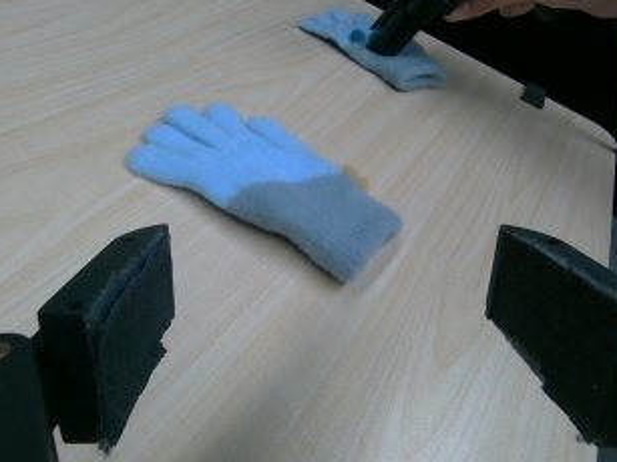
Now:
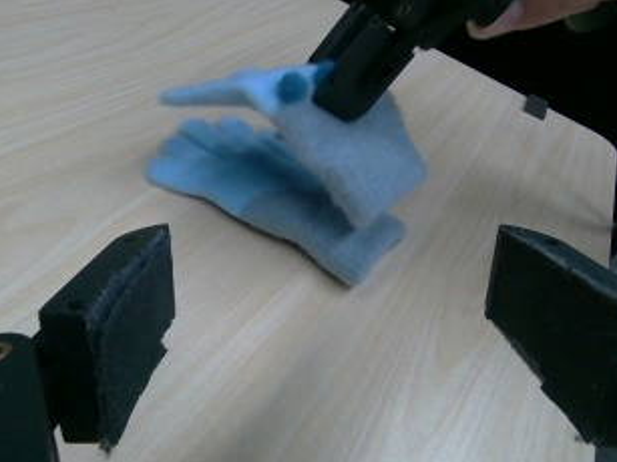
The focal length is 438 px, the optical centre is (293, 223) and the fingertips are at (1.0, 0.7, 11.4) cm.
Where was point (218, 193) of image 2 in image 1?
[204, 185]
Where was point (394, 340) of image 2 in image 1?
[390, 338]
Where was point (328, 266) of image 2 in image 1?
[321, 261]
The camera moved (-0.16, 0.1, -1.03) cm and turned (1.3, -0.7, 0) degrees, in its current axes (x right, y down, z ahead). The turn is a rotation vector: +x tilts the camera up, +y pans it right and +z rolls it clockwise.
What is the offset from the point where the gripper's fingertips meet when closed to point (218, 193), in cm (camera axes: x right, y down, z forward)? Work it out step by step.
Match in image 1: (204, 185)
Lens distortion: small
Without the rotation = (204, 185) rotated by (-1.3, 0.7, 0) degrees = (210, 195)
Parallax in x = 210 - 218 = -8 px, too small to triangulate
Depth by eye: about 21.5 cm
Right of the camera = (x - centre x) * depth / focal length = (218 - 293) * 21.5 / 438 = -3.7 cm
Down from the camera = (y - centre y) * depth / focal length = (193 - 223) * 21.5 / 438 = -1.5 cm
Offset = (right, down, depth) - fingertips = (-3.7, -1.5, 21.5) - (1.0, 0.7, 11.4) = (-4.7, -2.2, 10.1) cm
Would the fingertips close on that exact spot? no
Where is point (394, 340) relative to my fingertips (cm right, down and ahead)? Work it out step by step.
Match in image 1: (390, 338)
Lens distortion: small
Without the rotation = (390, 338) rotated by (-1.3, 0.7, 0) degrees = (396, 349)
Parallax in y = 349 - 340 = 9 px, too small to triangulate
Depth by eye: about 19.4 cm
Right of the camera = (x - centre x) * depth / focal length = (394 - 293) * 19.4 / 438 = 4.5 cm
Down from the camera = (y - centre y) * depth / focal length = (340 - 223) * 19.4 / 438 = 5.2 cm
Offset = (right, down, depth) - fingertips = (4.5, 5.2, 19.4) - (1.0, 0.7, 11.4) = (3.5, 4.5, 8.0) cm
Would the fingertips close on that exact spot? no
